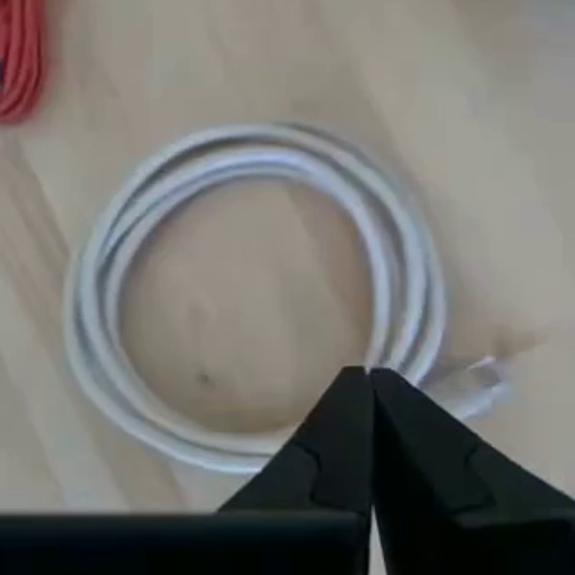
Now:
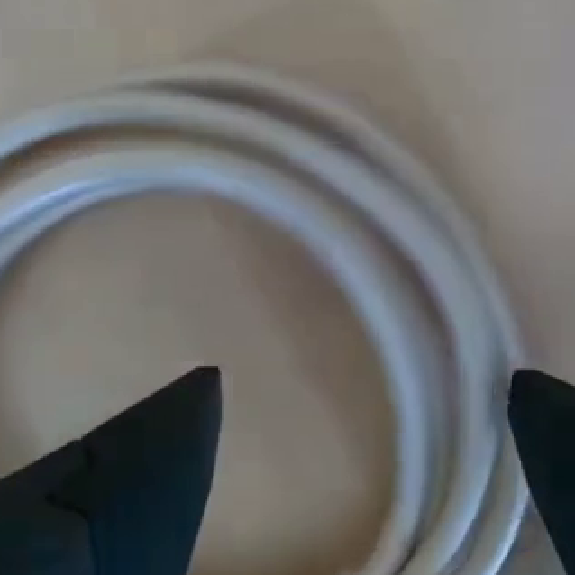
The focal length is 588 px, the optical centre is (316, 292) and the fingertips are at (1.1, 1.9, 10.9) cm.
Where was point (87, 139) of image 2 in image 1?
[234, 143]
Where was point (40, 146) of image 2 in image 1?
[210, 145]
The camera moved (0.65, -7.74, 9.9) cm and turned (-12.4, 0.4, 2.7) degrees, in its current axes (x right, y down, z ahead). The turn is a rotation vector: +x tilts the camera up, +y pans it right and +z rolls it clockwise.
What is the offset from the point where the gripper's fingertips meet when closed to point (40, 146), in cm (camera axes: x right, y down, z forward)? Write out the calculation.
Match in image 1: (210, 145)
Lens distortion: small
Corrected for the turn = (210, 145) rotated by (12.4, -0.4, -2.7) degrees = (186, 5)
Parallax in x = 186 - 40 = 146 px
Pixels from centre = 186 - 316 = -130 px
Depth = (focal length * move right - pixels from centre * move ahead) / parallax = (588 * 0.65 - (-130) * 9.9) / 146 = (382.2 - (-1287)) / 146 = 1669.2 / 146 = 11.4 cm
Right of the camera = (x - centre x) * depth / focal length = (40 - 316) * 11.4 / 588 = -5.4 cm
Down from the camera = (y - centre y) * depth / focal length = (146 - 292) * 11.4 / 588 = -2.8 cm
Offset = (right, down, depth) - fingertips = (-5.4, -2.8, 11.4) - (1.1, 1.9, 10.9) = (-6.5, -4.7, 0.5) cm
If I closed now, would that point be between the fingertips? no
